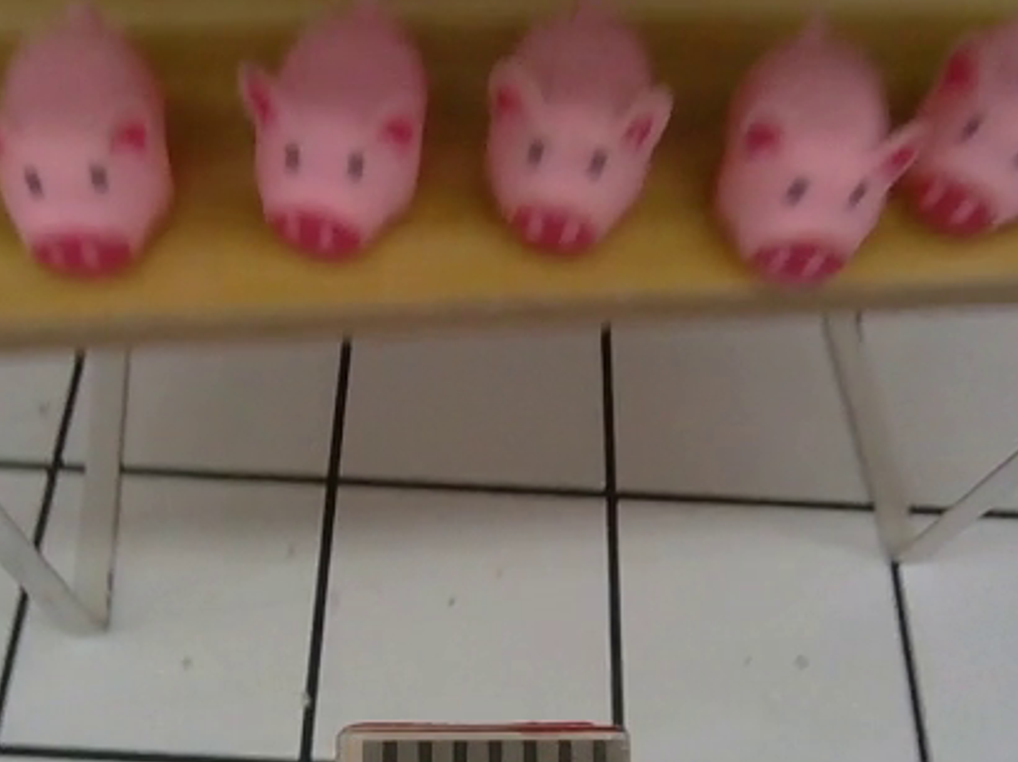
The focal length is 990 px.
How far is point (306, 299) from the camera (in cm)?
18.9
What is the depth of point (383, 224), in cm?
18.8
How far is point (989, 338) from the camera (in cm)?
38.8
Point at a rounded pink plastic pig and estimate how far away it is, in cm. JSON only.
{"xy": [73, 135], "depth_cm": 17.1}
